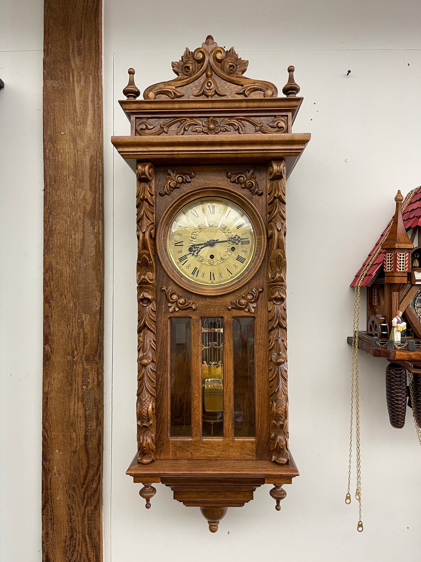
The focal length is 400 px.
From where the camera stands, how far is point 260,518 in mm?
1457

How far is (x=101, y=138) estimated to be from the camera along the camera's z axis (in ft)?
4.86

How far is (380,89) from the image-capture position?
1.49 metres

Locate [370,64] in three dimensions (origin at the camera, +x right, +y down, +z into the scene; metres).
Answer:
(0.60, -0.81, 1.49)

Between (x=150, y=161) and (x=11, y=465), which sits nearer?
(x=150, y=161)

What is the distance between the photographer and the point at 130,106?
3.82 feet

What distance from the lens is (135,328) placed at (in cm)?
148

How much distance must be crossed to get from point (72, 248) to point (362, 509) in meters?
1.43

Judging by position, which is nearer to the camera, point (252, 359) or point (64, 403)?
point (252, 359)

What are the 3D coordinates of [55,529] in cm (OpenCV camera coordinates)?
(-56, 90, 144)

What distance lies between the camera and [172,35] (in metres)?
1.50

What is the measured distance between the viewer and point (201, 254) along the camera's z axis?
1.23m

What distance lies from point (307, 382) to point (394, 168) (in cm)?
86

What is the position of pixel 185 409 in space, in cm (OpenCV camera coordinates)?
(-8, 39, 121)

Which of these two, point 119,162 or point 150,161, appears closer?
point 150,161

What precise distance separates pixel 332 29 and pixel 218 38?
1.42 feet

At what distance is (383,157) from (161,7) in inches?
39.8

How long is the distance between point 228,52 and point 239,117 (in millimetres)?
209

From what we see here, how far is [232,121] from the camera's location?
1.17m

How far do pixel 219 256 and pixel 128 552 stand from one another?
1140 mm

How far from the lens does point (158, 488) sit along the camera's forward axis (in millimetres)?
1458
